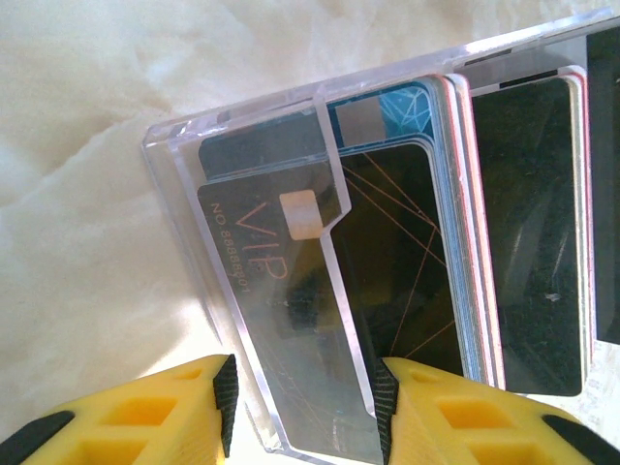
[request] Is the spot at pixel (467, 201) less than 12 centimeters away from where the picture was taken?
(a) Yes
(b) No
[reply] (a) Yes
